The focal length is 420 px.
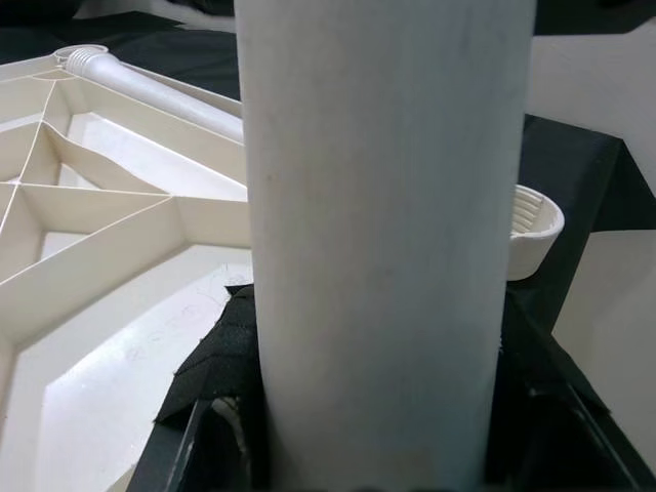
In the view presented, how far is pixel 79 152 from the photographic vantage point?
11.75 inches

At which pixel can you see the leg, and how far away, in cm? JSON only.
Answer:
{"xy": [378, 255], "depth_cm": 5.3}

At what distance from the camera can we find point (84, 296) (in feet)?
0.700

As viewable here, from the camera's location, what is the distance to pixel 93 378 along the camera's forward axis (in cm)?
18.2

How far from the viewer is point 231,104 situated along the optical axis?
33.2 centimetres

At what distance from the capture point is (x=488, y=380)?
0.201ft

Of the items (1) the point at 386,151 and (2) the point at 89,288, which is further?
(2) the point at 89,288

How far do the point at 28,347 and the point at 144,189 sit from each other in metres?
0.118

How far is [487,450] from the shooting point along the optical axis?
65mm

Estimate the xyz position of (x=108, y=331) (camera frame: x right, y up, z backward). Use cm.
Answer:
(-10.9, -4.1, -20.2)

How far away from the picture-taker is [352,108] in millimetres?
54

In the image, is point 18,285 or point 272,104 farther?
point 18,285

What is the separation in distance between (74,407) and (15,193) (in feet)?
0.453

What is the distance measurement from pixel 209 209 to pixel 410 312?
0.678ft

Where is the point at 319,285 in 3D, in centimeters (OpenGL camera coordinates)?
(-0.2, -0.5, -5.4)

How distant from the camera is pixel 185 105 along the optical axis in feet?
1.113

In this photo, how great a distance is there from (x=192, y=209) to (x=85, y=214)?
0.068 m

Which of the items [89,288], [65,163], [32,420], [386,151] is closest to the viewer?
[386,151]
